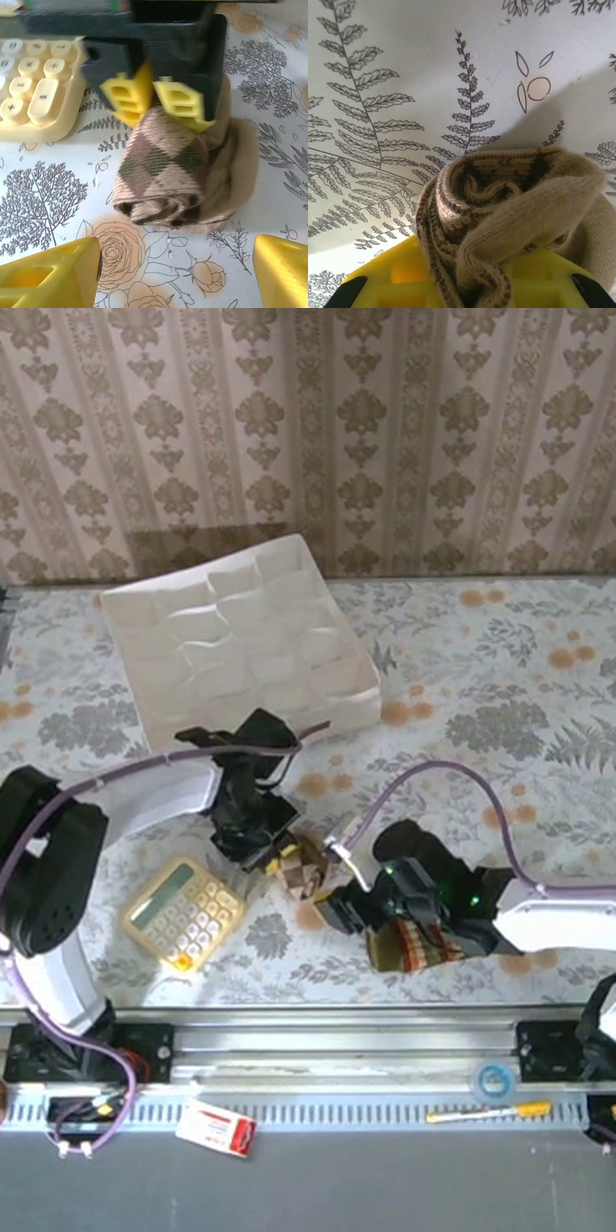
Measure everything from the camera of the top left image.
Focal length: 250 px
Operator: Where does the calculator at pixel (x=18, y=90) sit relative to the end effector, in its frame, along all three axes, in inches? Roughly is fine.
Robot: Move the gripper 4 in left, 2 in up and 4 in forward.
Operator: If the gripper moves 1.9 in in the direction it points, is it still short of the rolled argyle sock at pixel (x=162, y=169), or not? (Y/N)
Robot: N
